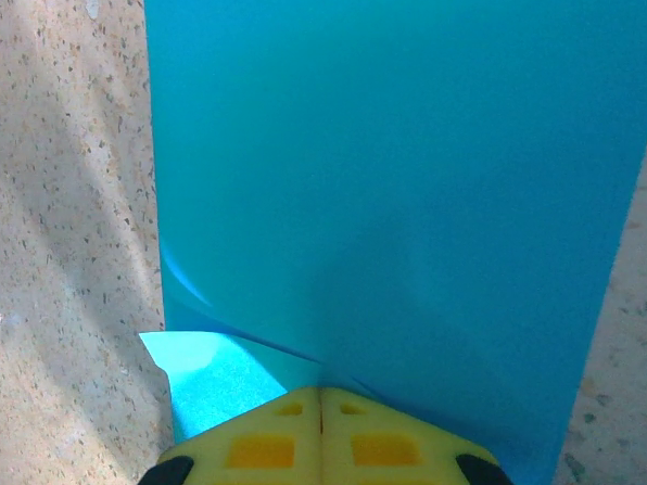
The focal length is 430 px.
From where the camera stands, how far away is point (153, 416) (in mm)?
141

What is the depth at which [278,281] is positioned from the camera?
0.316 ft

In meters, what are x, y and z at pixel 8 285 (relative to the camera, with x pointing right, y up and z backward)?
(-0.161, -0.022, -0.212)

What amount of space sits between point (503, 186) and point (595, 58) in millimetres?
20

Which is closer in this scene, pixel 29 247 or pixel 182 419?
pixel 182 419

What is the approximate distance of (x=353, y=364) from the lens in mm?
87

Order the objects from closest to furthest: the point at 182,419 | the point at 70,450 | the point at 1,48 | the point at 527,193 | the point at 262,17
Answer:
the point at 527,193 < the point at 262,17 < the point at 182,419 < the point at 1,48 < the point at 70,450

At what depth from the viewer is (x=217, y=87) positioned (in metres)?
0.10

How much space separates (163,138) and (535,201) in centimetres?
9.2

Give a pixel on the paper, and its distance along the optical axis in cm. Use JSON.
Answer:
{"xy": [403, 183], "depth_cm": 7.5}

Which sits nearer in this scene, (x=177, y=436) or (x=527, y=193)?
(x=527, y=193)

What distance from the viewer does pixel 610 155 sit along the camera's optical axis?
0.186 ft

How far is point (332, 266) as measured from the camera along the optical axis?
0.09m

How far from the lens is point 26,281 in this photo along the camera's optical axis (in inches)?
7.69

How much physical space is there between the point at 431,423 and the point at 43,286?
17.8cm

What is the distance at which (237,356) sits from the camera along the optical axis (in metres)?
0.11

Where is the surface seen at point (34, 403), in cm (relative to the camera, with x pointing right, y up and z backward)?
(-15.1, -8.4, -21.5)

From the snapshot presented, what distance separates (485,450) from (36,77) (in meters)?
0.19
